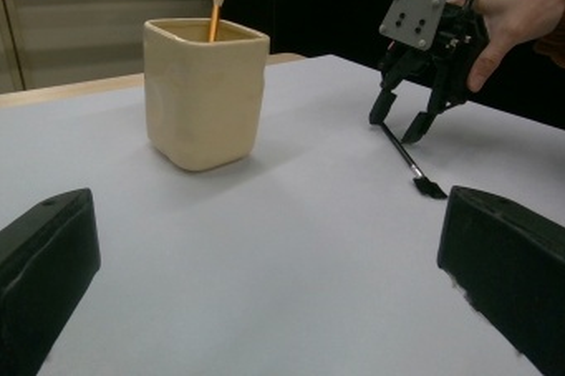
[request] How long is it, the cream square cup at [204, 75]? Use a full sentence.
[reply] The overall length of the cream square cup at [204, 75] works out to 137 mm.
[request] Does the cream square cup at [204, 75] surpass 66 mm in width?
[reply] Yes.
